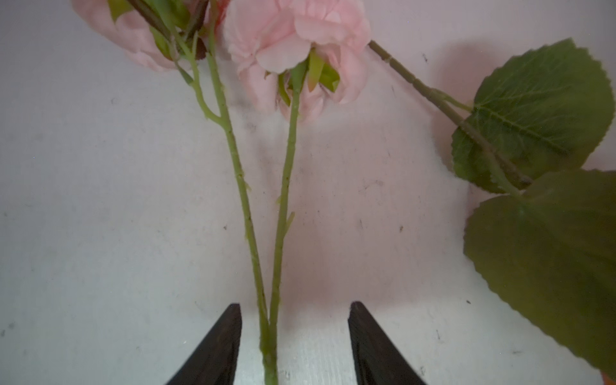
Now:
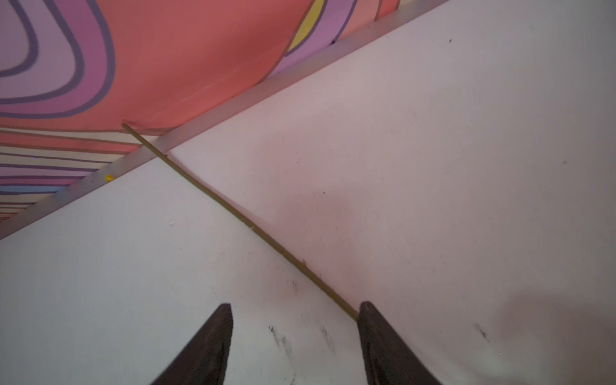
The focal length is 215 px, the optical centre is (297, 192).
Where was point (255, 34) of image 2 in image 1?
out of view
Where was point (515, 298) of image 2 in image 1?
[456, 47]
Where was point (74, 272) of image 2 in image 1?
out of view
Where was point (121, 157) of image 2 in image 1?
out of view
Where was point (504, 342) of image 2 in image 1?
[441, 68]
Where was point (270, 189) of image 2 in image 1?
out of view
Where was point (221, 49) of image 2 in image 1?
out of view
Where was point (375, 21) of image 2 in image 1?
out of view
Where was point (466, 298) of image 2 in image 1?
[427, 42]
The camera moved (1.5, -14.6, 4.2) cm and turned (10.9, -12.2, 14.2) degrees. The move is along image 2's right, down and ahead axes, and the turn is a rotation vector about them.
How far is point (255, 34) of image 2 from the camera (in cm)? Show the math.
In image 1: out of view, so can't triangulate
Depth ≈ 17.7 cm
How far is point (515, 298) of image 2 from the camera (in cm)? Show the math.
In image 1: (456, 47)
Lens distortion: small, but non-square pixels can throw off triangulation
Depth ≈ 10.6 cm
